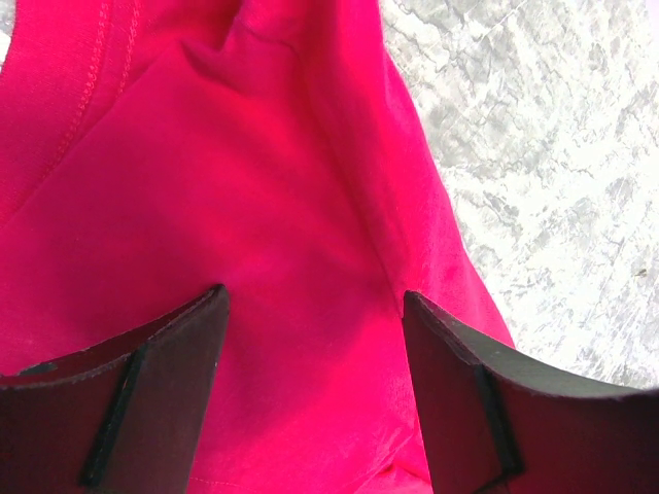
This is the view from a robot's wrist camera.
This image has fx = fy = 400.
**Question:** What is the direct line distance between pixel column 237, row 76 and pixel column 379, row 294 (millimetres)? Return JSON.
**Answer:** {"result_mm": 101}

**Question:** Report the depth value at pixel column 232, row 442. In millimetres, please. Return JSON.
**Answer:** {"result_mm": 163}

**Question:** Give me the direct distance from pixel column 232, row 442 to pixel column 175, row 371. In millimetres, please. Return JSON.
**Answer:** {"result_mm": 76}

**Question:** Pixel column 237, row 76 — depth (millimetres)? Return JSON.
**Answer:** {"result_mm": 132}

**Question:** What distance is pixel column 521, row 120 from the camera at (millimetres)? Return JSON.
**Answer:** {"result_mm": 218}

